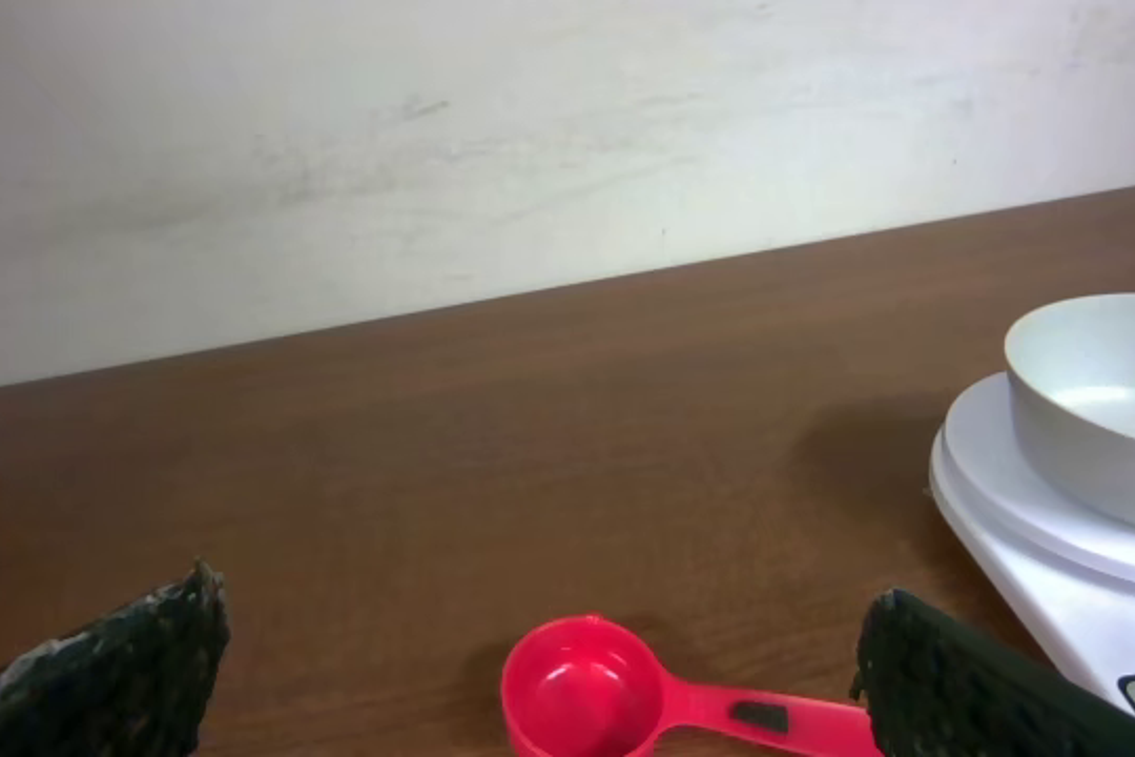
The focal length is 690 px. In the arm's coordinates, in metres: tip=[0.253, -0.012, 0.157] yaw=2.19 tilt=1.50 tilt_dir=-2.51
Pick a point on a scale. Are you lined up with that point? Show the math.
Scale: at (1110, 587)
Where the gripper would land if lowered vertically: below the image
Offset right in the image: about 0.180 m
Offset up in the image: about 0.110 m
Image right, in the arm's axes = (cos(yaw), sin(yaw)) = (cos(2.19), sin(2.19)) = (-0.580, 0.814)
Image up, in the arm's axes = (-sin(yaw), cos(yaw)) = (-0.814, -0.580)
Move = offset right * image right + offset up * image up = 0.180 * (-0.580, 0.814) + 0.110 * (-0.814, -0.580) = (-0.194, 0.083) m
Goal = tip + move = (0.253, -0.012) + (-0.194, 0.083) = (0.059, 0.071) m
Distance to move = sqrt((-0.194)^2 + 0.083^2) = 0.211 m
Lined up (within 0.02 m)? 0.211 >= 0.02, so no
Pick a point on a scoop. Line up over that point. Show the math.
Scoop: at (591, 697)
Where the gripper would land if lowered vertically: below the image
Offset right in the image: about -0.012 m
Offset up in the image: about 0.098 m
Image right, in the arm's axes = (cos(yaw), sin(yaw)) = (cos(2.19), sin(2.19)) = (-0.580, 0.814)
Image up, in the arm's axes = (-sin(yaw), cos(yaw)) = (-0.814, -0.580)
Move = offset right * image right + offset up * image up = -0.012 * (-0.580, 0.814) + 0.098 * (-0.814, -0.580) = (-0.073, -0.067) m
Goal = tip + move = (0.253, -0.012) + (-0.073, -0.067) = (0.180, -0.079) m
Distance to move = sqrt((-0.073)^2 + (-0.067)^2) = 0.099 m
Already lined up (within 0.02 m)? 0.099 >= 0.02, so no
